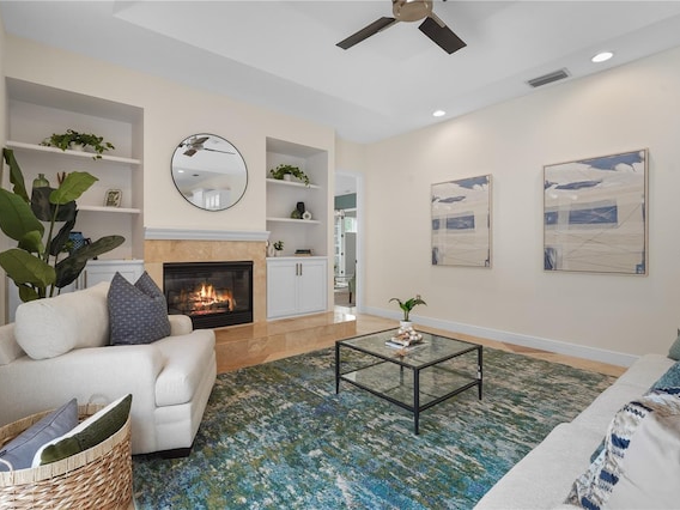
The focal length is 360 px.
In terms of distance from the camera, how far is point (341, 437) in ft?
6.84

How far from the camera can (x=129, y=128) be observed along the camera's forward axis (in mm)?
3920

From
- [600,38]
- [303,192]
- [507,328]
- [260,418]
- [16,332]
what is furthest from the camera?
[303,192]

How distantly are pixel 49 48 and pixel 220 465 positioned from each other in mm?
3536

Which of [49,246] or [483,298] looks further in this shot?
[483,298]

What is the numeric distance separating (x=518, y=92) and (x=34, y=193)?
4565 mm

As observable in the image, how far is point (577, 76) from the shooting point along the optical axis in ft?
11.7

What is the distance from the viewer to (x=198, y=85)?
3774 millimetres

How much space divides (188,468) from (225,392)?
0.94m

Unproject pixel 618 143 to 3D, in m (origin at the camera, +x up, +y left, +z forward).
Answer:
(1.06, -2.63, 3.40)

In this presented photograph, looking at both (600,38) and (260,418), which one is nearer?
(260,418)

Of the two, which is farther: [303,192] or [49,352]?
[303,192]

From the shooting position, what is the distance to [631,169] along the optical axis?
330 cm

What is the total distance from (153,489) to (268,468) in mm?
513

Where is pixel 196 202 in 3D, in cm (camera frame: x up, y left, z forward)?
(57, 155, 393)

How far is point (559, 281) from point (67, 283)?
4.47 meters

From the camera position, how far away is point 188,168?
383cm

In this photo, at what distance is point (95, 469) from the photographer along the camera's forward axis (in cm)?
134

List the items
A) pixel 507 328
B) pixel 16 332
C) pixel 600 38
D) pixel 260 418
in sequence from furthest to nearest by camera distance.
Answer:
1. pixel 507 328
2. pixel 600 38
3. pixel 260 418
4. pixel 16 332

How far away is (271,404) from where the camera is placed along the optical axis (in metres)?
2.52

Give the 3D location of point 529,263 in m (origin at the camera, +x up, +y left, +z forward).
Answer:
(-0.10, -2.11, 4.01)

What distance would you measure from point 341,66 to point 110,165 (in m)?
2.65

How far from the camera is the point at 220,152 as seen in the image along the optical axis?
13.3 ft
